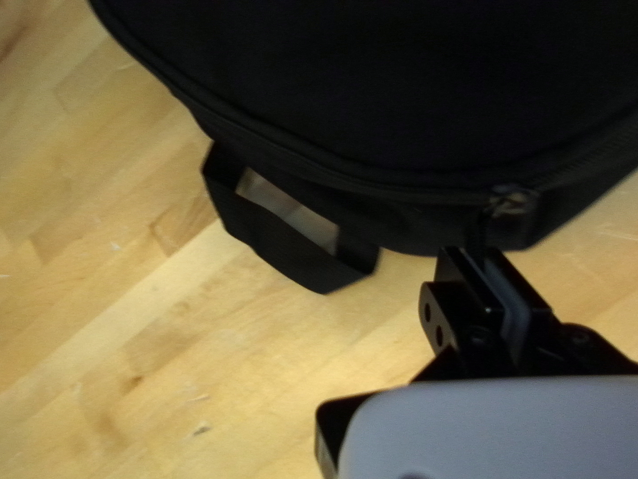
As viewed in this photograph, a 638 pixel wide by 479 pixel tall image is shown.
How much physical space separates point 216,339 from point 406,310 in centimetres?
11.7

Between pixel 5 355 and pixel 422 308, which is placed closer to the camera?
pixel 422 308

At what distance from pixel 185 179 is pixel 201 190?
0.048 feet

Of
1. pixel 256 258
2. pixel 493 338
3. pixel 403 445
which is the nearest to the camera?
pixel 403 445

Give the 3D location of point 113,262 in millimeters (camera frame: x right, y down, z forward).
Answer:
(-141, 16, 310)

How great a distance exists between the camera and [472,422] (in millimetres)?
75

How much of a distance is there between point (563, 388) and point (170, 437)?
0.855 feet

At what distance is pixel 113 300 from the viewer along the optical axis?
0.306 m

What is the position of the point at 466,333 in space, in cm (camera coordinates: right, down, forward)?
(3.6, 2.4, 11.9)

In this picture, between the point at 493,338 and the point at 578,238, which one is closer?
the point at 493,338

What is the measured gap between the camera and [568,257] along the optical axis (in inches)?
9.88

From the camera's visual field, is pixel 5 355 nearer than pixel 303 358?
No

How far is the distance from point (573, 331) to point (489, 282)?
0.080 feet

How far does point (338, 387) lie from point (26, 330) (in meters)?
0.229

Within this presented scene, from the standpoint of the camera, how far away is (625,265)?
245mm

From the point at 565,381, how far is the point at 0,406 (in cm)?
36.9

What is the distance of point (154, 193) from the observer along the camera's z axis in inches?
12.22

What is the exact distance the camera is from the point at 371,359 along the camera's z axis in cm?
26.4

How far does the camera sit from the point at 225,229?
0.293 m

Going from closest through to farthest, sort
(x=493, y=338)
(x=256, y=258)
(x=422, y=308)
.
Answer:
(x=493, y=338) → (x=422, y=308) → (x=256, y=258)

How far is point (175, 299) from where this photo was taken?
0.296 m

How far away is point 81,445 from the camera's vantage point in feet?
0.971

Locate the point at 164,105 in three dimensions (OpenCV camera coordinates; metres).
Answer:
(-0.108, -0.094, 0.319)
